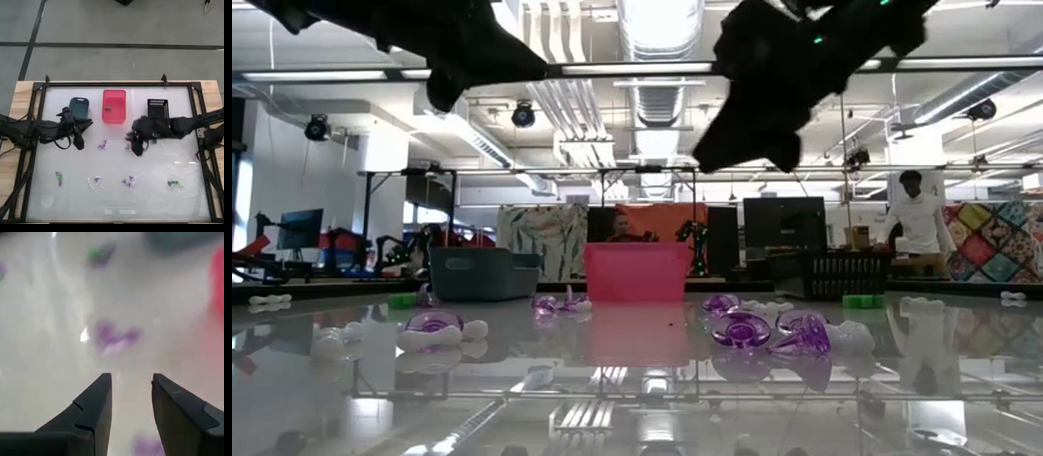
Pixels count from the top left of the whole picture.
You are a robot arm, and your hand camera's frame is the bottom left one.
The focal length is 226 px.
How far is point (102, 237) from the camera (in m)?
0.379
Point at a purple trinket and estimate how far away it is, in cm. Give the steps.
Location: (115, 336)
Opposite edges: (94, 334), (133, 343)
Size in the image = √((133 − 94)² + (343 − 334)²) = 40 px
Real size ≈ 5.2 cm
Distance = focal length × real size ÷ size in the image = 226 × 5.2 ÷ 40 = 29.4 cm
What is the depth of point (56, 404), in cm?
25.1
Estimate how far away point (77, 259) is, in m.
0.367
